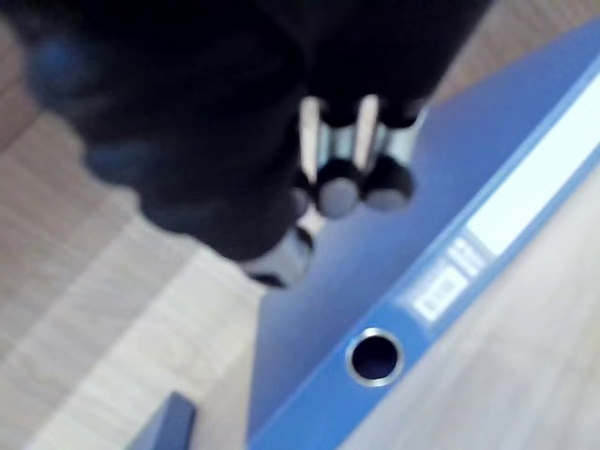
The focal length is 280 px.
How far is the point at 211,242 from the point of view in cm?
6.8

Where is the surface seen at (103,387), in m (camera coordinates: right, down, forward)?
(-0.236, 0.192, 0.349)

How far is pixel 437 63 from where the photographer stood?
0.073 m

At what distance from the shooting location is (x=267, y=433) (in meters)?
0.133

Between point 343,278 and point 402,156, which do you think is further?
point 343,278

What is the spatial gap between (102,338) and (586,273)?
1.413 feet

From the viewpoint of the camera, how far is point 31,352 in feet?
1.055

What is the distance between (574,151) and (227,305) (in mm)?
363

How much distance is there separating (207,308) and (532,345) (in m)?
0.342

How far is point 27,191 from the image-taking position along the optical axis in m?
0.306

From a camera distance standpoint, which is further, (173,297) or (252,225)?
(173,297)

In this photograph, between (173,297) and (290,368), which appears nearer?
(290,368)

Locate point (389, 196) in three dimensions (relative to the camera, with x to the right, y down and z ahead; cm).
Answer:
(3.5, -1.3, 10.3)

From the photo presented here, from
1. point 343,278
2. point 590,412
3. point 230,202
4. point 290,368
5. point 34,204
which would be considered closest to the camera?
point 230,202

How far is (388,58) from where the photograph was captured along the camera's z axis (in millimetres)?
69

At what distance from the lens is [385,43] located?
64mm

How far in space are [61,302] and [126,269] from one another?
7.7cm

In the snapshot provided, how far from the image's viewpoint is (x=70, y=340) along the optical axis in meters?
0.330

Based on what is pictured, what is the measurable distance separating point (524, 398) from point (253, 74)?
5.64 inches

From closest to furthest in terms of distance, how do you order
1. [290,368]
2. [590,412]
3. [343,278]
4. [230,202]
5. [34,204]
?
[230,202], [590,412], [290,368], [343,278], [34,204]

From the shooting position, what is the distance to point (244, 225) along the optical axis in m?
0.066

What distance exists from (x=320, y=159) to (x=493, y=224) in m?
0.087

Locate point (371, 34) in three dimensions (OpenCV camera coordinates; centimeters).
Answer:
(1.7, -4.3, 6.1)
